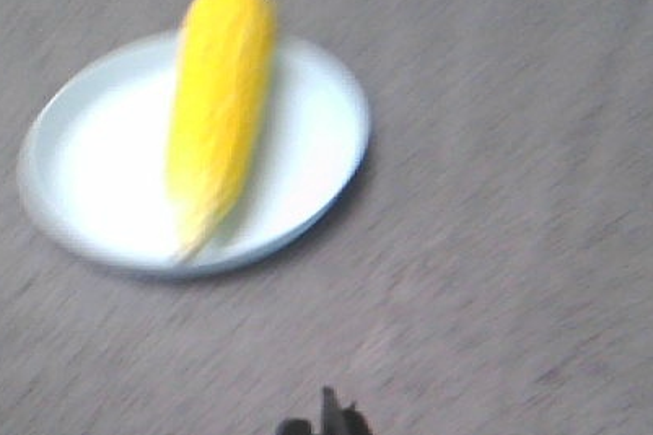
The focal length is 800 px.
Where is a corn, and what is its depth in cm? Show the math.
Pixel: (227, 39)
Edge pixels: (173, 110), (260, 122)
Apparent span = sqrt((260 - 173)**2 + (122 - 110)**2) = 88 px
Actual span ~ 4.7 cm
Depth = focal length * actual span / apparent span = 800 * 4.7 / 88 = 42.7 cm
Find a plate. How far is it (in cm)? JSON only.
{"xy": [93, 194], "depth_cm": 42.9}
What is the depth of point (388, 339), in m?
0.371
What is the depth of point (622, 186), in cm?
43.1
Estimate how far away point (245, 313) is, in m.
0.382
